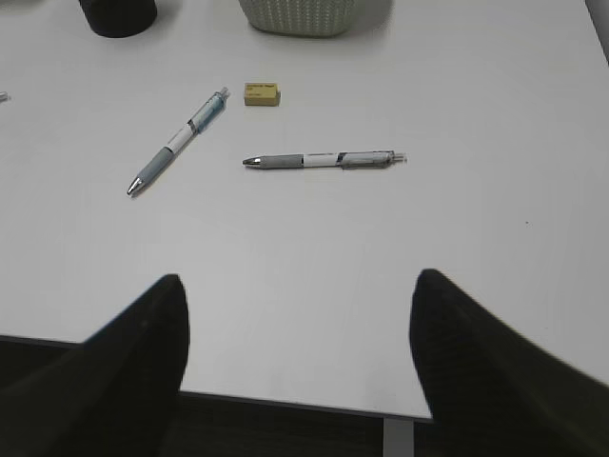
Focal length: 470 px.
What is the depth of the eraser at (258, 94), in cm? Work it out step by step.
Physical size ≈ 3.4 cm
Endpoints: (245, 94), (280, 94)
Apparent size = 280 - 245 = 35 px
Depth = focal length × physical size / apparent size = 470 × 3.4 / 35 = 45.7 cm
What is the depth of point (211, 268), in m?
0.37
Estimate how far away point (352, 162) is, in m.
0.41
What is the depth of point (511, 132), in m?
0.44
